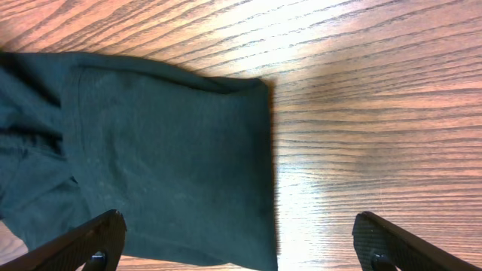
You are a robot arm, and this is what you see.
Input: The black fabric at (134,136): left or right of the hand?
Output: left
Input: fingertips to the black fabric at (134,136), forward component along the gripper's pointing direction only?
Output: 12.7 cm or so.
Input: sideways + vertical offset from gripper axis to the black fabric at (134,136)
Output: The gripper should go 9.5 cm to the left and 2.2 cm down.
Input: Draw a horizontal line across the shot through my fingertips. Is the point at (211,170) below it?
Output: No.
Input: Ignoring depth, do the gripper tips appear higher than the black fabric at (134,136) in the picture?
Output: No.
